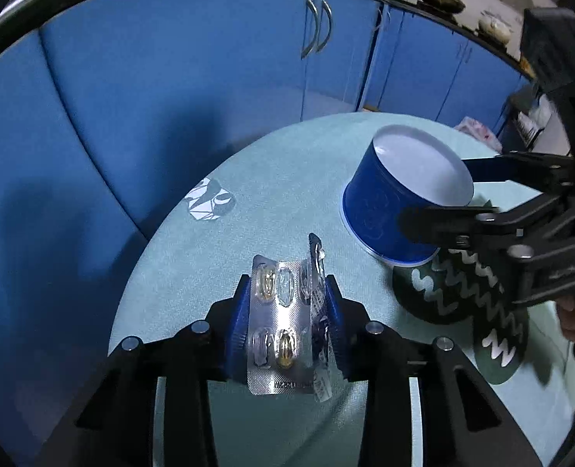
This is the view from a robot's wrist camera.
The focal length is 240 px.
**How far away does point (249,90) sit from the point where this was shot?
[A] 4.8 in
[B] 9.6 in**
B

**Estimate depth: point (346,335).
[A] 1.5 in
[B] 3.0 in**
B

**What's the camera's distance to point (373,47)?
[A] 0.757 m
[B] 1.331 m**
A

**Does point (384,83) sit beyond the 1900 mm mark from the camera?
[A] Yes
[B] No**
B

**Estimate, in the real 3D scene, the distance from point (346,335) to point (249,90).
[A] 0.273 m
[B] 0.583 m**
A

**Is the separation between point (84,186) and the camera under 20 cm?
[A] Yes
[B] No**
A

